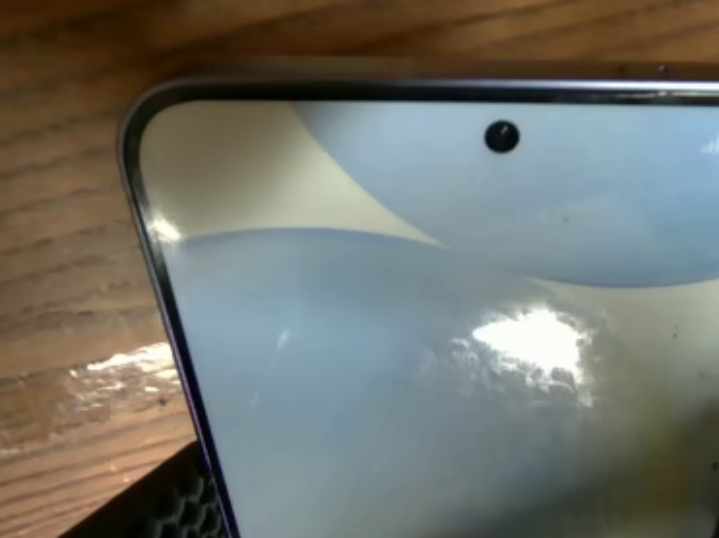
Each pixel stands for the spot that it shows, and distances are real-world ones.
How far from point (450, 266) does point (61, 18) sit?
83 millimetres

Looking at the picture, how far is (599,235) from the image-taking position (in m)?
0.06

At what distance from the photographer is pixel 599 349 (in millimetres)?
70

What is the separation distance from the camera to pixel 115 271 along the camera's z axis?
13.7 cm

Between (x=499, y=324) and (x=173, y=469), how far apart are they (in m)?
0.05

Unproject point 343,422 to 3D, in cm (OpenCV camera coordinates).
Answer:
(-0.2, 1.9, 8.0)

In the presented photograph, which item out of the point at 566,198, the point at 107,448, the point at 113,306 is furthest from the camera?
the point at 107,448

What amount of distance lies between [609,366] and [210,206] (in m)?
0.05

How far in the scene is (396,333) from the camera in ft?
0.24

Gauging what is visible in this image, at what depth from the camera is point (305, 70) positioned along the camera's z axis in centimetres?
6.2

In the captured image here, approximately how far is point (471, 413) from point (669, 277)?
1.14 inches

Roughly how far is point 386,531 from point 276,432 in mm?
23

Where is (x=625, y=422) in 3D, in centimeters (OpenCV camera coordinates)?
(3.3, 1.9, 7.5)

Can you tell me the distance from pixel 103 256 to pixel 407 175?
0.09 m

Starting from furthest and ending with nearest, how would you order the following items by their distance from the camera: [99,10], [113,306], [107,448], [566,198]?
[107,448] > [113,306] > [99,10] > [566,198]

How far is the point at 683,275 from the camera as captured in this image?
0.06m

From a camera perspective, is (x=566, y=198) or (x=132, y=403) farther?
(x=132, y=403)

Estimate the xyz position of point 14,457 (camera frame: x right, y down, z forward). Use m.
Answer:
(-0.077, 0.043, 0.156)

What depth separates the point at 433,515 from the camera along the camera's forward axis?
0.09m

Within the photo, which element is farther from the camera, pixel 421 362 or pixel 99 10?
pixel 99 10

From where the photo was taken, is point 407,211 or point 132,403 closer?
point 407,211

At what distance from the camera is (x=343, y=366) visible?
7.6 centimetres

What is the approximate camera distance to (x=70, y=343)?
5.66 inches
